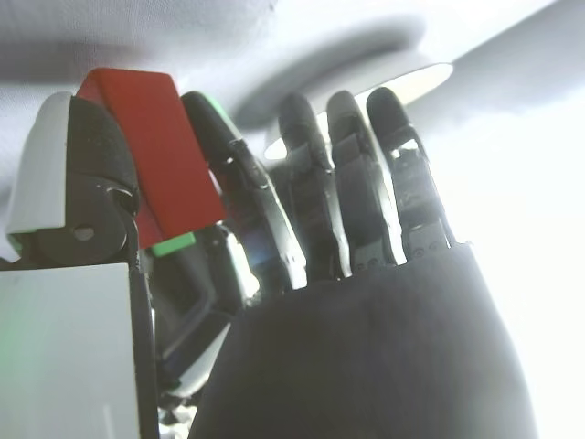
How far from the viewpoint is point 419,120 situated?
0.481 meters
